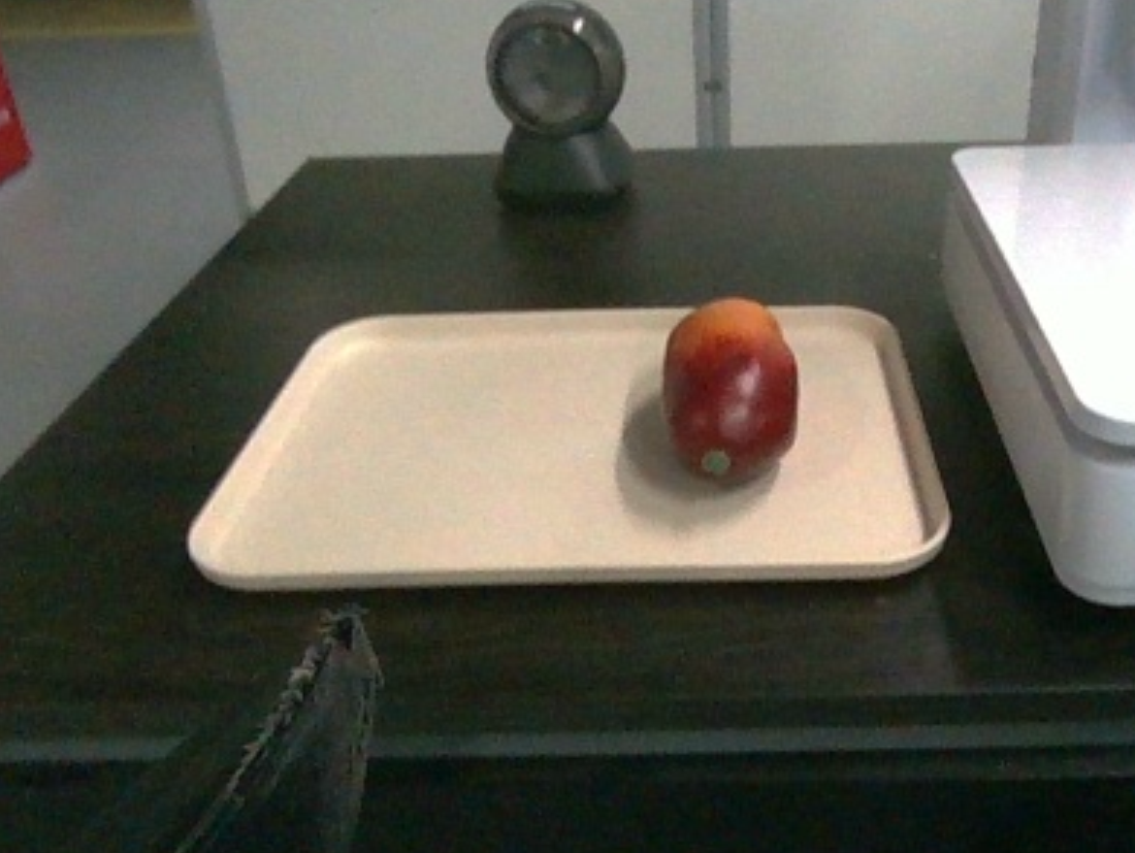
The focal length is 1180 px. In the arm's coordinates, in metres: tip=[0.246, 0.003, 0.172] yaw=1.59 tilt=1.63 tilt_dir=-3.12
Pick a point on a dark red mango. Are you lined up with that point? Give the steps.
Dark red mango: at (734, 385)
Going straight down, the gripper lands: below the image
Gap right in the image ~ -0.010 m
Gap up in the image ~ 0.357 m
Image right, in the arm's axes = (cos(yaw), sin(yaw)) = (cos(1.59), sin(1.59)) = (-0.019, 1.000)
Image up, in the arm's axes = (-sin(yaw), cos(yaw)) = (-1.000, -0.019)
Move = gap right * image right + gap up * image up = -0.010 * (-0.019, 1.000) + 0.357 * (-1.000, -0.019) = (-0.357, -0.017) m
Target = tip + move = (0.246, 0.003) + (-0.357, -0.017) = (-0.111, -0.014) m
Distance to move = sqrt((-0.357)**2 + (-0.017)**2) = 0.357 m
Lined up (within 0.02 m)? 0.357 >= 0.02, so no
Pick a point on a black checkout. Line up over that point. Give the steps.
Black checkout: at (659, 682)
Going straight down, the gripper lands: below the image
Gap right in the image ~ -0.036 m
Gap up in the image ~ 0.241 m
Image right, in the arm's axes = (cos(yaw), sin(yaw)) = (cos(1.59), sin(1.59)) = (-0.019, 1.000)
Image up, in the arm's axes = (-sin(yaw), cos(yaw)) = (-1.000, -0.019)
Move = gap right * image right + gap up * image up = -0.036 * (-0.019, 1.000) + 0.241 * (-1.000, -0.019) = (-0.240, -0.041) m
Target = tip + move = (0.246, 0.003) + (-0.240, -0.041) = (0.006, -0.038) m
Distance to move = sqrt((-0.240)**2 + (-0.041)**2) = 0.243 m
Already lined up (within 0.02 m)? 0.243 >= 0.02, so no
